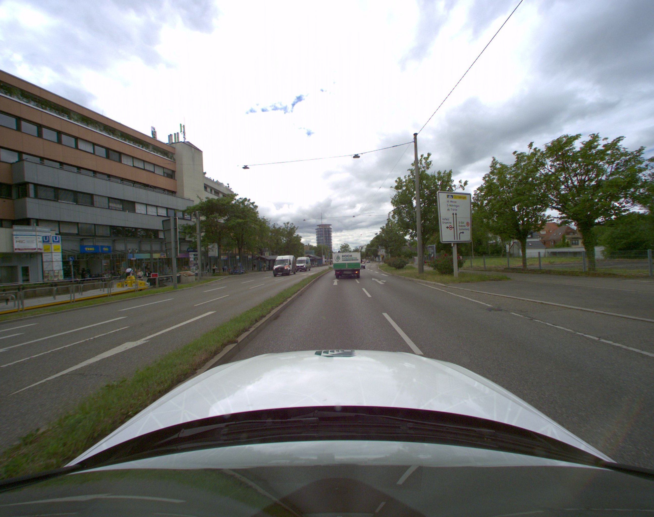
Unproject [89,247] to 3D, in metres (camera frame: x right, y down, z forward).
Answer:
(-27.97, -1.15, 28.23)

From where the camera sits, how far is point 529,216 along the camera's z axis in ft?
55.2

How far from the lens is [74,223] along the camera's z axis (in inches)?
1170

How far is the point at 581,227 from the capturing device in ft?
44.6

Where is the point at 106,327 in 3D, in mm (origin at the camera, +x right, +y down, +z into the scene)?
(-6228, 1907, 6762)

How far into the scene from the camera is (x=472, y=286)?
1151 cm

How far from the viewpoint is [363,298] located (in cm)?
961

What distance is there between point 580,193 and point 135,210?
49.0m

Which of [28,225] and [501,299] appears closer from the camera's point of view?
[501,299]

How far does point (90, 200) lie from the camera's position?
31.5 metres

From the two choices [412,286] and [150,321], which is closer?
[150,321]

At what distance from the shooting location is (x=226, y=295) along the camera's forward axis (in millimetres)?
12680

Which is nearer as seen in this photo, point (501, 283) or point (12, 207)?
point (501, 283)

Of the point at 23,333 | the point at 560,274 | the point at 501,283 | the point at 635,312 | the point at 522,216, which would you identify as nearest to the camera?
the point at 635,312

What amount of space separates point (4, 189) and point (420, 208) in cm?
4281

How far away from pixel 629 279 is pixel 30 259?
44.7 meters

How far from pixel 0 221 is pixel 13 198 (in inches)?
112

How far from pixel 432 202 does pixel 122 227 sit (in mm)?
40815

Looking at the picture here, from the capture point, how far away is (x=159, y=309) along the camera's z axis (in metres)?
9.35

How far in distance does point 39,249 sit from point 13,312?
1861 centimetres

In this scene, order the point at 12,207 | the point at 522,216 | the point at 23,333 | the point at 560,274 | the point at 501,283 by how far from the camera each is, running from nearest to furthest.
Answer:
the point at 23,333 < the point at 501,283 < the point at 560,274 < the point at 522,216 < the point at 12,207

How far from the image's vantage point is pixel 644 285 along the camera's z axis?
28.5ft

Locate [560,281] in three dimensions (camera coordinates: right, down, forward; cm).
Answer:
(1041, 108, 1111)
